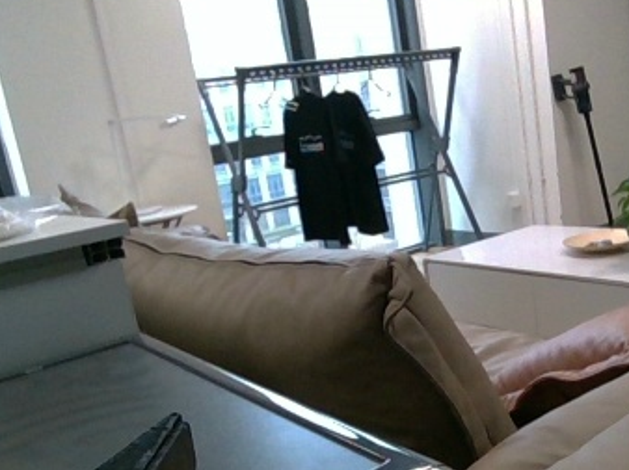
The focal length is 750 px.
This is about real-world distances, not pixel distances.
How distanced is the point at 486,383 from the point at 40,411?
463 millimetres

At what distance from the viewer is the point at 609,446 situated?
0.612 meters

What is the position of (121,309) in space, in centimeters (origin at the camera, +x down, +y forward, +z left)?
(7.6, 76.8, 19.0)

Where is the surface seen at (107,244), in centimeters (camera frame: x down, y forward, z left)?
(1.1, 76.9, 20.2)

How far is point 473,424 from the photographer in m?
0.761

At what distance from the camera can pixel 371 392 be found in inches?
30.02

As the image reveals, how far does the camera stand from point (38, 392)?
63.2 centimetres

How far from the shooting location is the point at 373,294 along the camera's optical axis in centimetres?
72.6

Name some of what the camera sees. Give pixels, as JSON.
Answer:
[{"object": "white table", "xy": [518, 257]}, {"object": "drying rack", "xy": [350, 64]}]

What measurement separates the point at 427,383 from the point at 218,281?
0.321 metres

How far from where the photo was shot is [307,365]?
0.780 meters

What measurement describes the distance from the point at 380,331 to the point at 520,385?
507 mm

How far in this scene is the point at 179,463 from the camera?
0.317 ft

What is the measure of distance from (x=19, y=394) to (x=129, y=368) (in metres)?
0.087

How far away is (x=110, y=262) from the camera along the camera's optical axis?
2.519 feet
